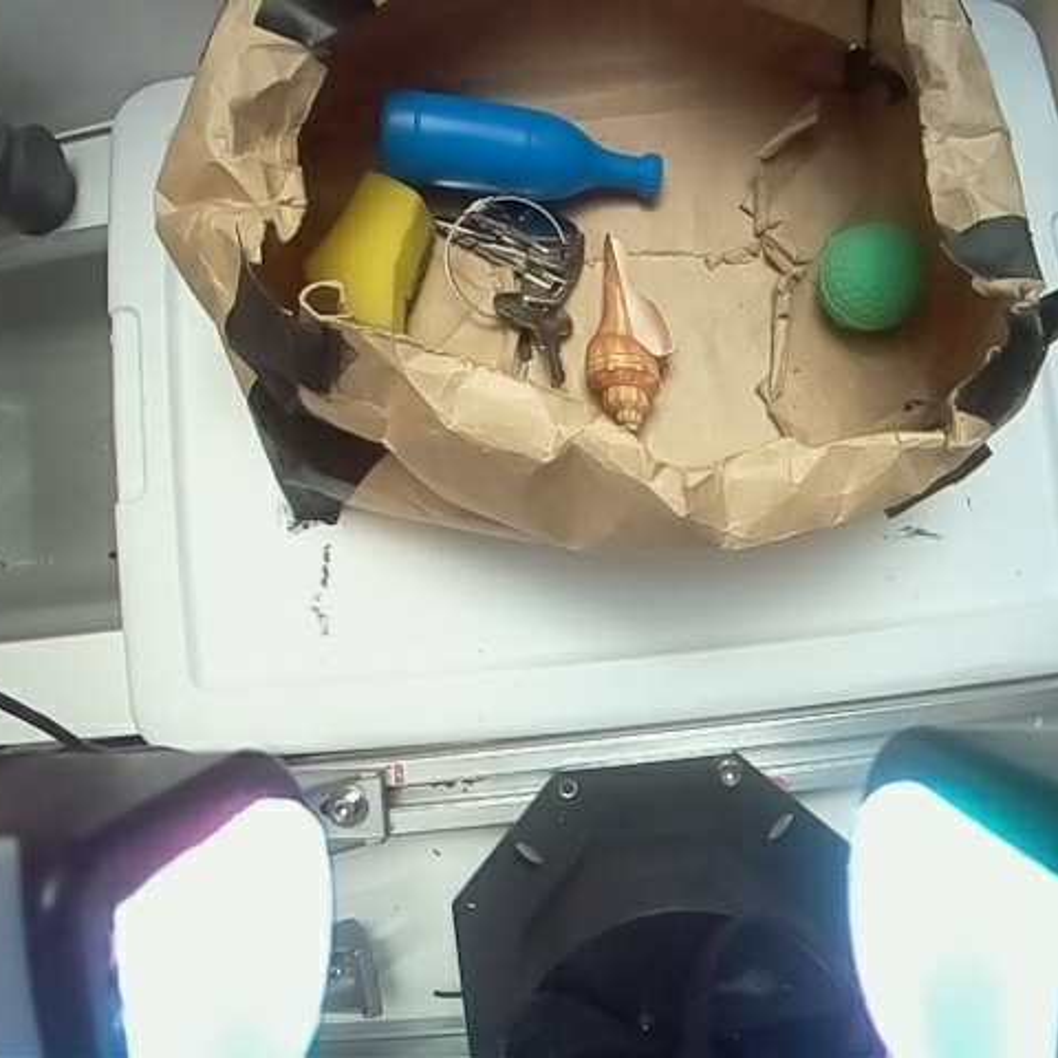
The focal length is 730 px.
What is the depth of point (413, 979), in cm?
27.8
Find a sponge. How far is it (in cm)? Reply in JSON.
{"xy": [366, 247], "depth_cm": 26.9}
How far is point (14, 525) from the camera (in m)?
0.305
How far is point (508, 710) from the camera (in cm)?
28.0
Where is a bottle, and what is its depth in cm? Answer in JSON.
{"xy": [516, 150], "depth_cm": 27.3}
